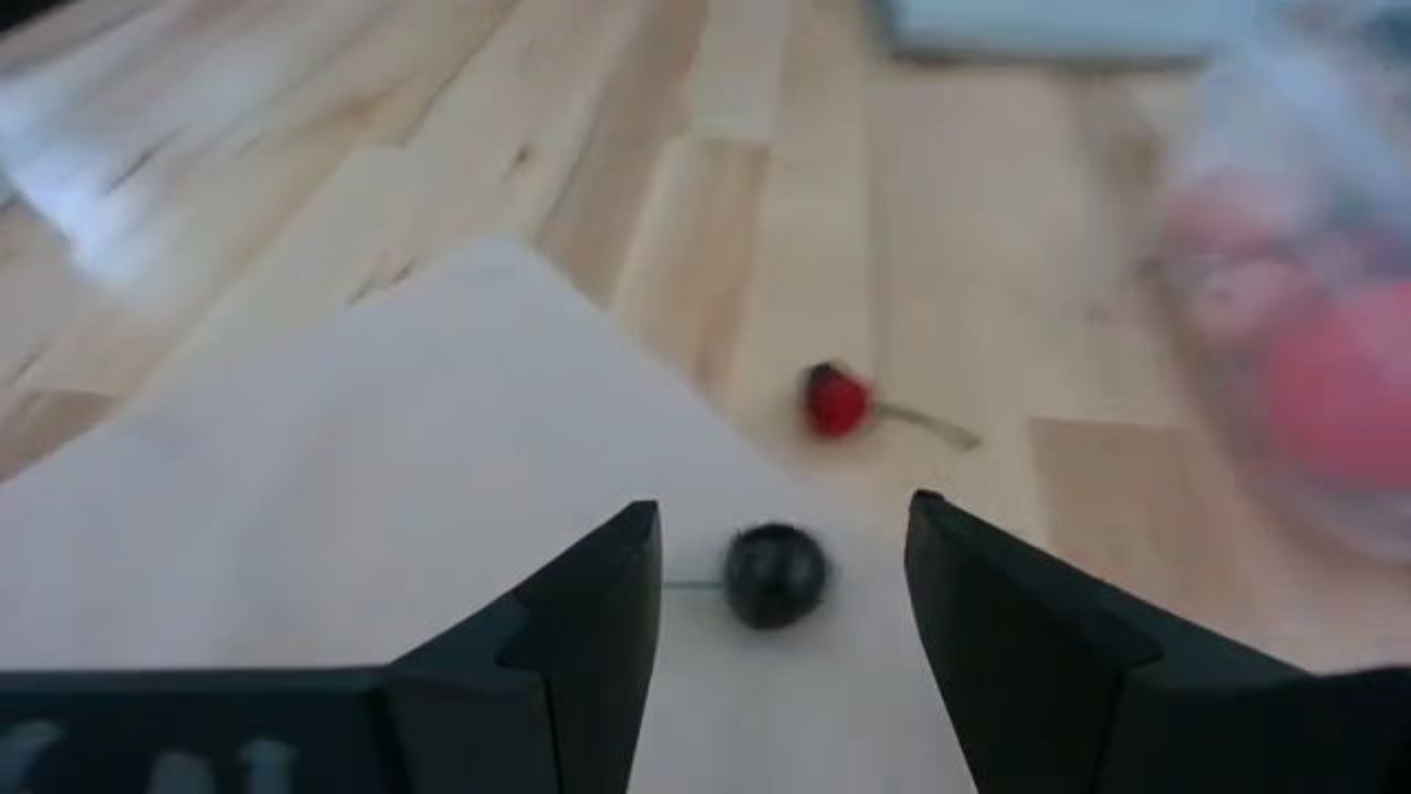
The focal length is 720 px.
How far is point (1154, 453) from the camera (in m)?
0.21
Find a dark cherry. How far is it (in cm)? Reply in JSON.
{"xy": [774, 576], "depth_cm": 16.0}
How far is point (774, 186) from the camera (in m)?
0.30
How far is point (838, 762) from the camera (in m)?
0.15
